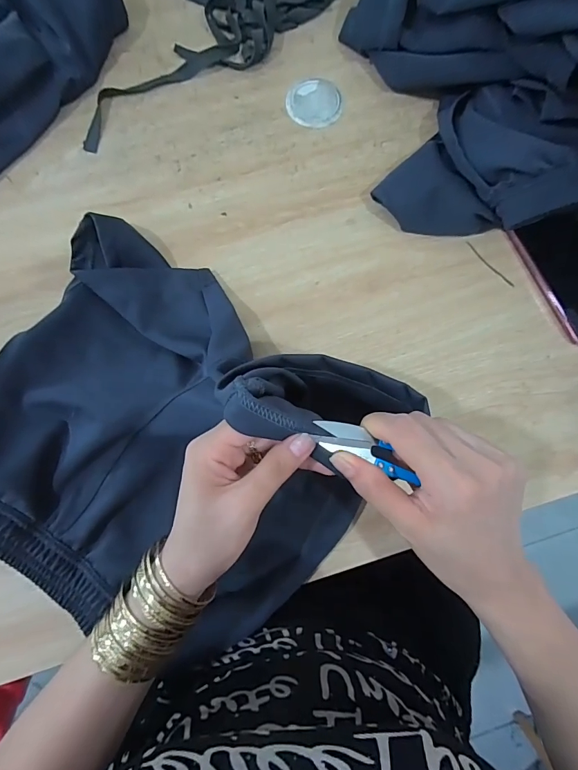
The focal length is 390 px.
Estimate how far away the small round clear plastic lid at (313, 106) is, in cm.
45.1
